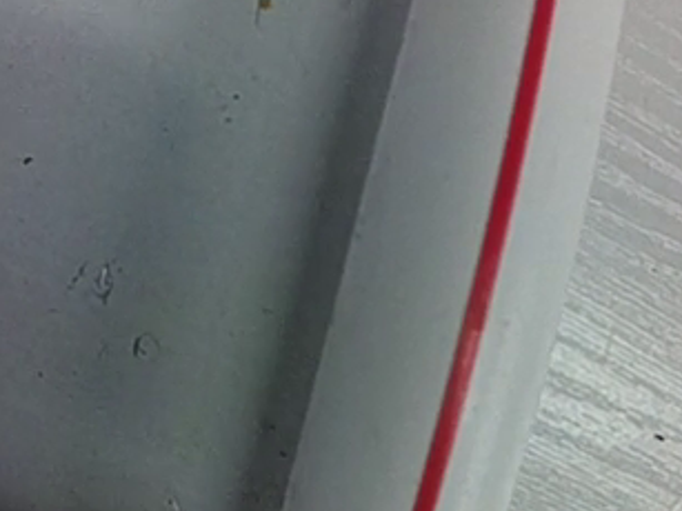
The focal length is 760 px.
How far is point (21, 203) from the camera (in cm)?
9.4
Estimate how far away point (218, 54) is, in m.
0.10
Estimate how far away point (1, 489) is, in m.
0.09
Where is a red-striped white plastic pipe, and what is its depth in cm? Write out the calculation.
Position in the image: (487, 147)
Edge pixels: (348, 259), (559, 312)
Size in the image = √((559 - 348)² + (312 - 259)²) = 218 px
True size ≈ 2.7 cm
Depth = focal length · true size / size in the image = 760 · 2.7 / 218 = 9.4 cm
